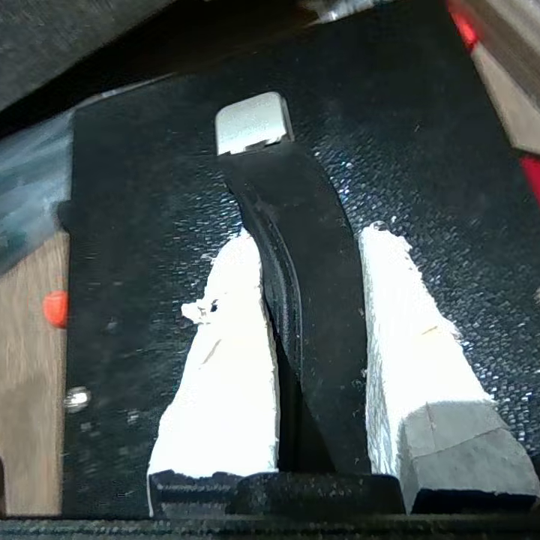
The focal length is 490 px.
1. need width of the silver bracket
approx. 2.2 cm
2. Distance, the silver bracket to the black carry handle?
approx. 4.5 cm
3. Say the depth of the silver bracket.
approx. 14.0 cm
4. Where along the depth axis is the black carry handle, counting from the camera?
approx. 11.7 cm
